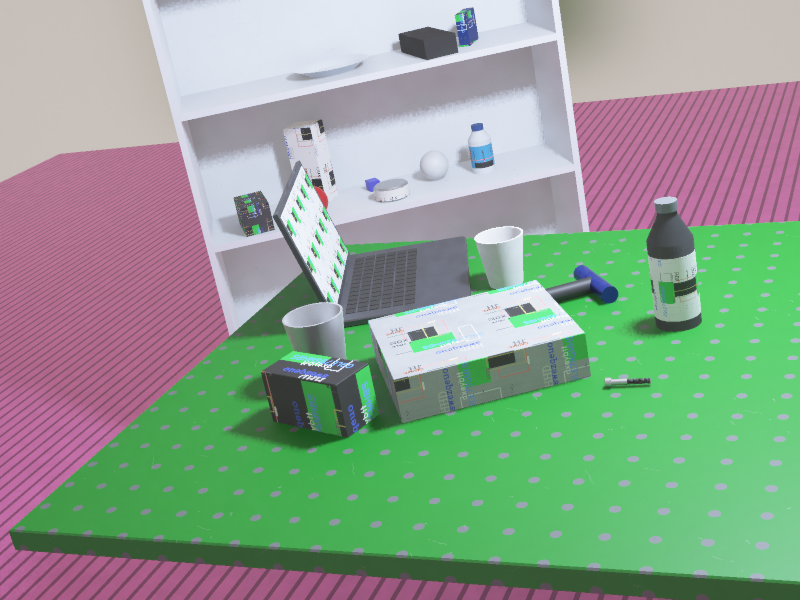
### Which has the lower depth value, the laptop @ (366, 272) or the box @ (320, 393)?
box

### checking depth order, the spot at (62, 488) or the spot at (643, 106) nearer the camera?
spot at (62, 488)

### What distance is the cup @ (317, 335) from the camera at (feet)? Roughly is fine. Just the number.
5

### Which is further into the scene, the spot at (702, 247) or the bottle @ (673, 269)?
spot at (702, 247)

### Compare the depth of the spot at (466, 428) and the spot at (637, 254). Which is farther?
spot at (637, 254)

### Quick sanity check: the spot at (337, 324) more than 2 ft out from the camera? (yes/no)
Yes

